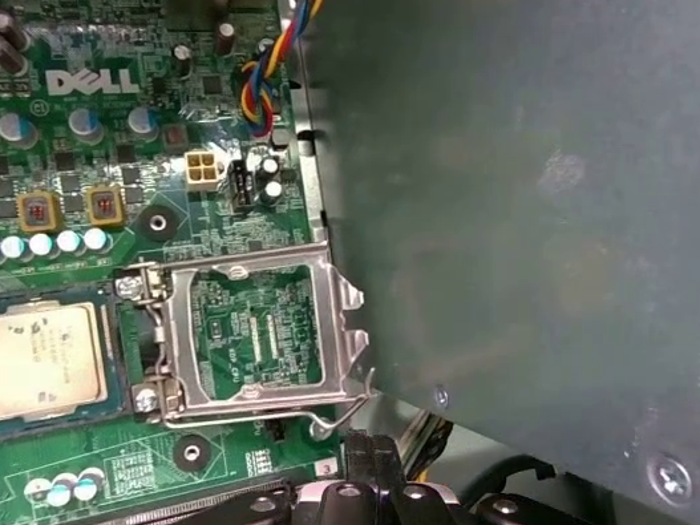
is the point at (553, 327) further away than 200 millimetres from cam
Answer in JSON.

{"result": false}

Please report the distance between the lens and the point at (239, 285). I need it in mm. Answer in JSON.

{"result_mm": 177}

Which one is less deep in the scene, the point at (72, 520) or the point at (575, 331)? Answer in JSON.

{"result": "point at (575, 331)"}

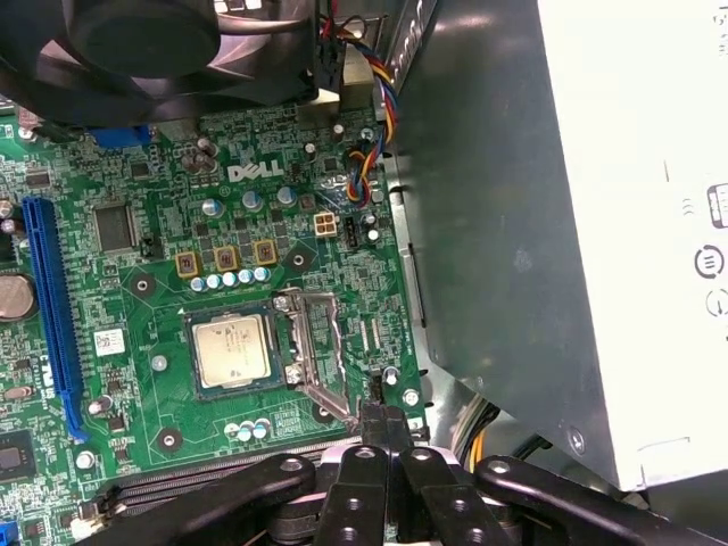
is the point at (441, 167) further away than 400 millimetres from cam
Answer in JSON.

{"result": false}

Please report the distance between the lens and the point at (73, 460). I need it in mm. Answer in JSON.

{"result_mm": 211}

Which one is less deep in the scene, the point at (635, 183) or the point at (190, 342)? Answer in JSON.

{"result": "point at (635, 183)"}

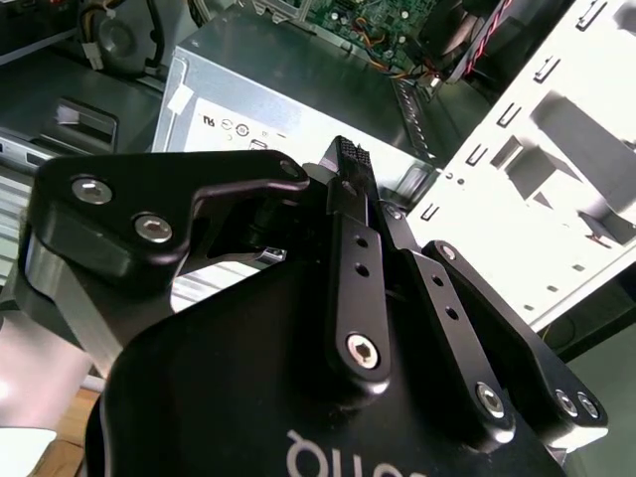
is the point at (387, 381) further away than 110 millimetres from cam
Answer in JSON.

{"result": false}

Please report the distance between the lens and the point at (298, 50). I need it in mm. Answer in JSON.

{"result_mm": 258}

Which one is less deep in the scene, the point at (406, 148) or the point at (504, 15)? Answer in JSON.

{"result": "point at (504, 15)"}

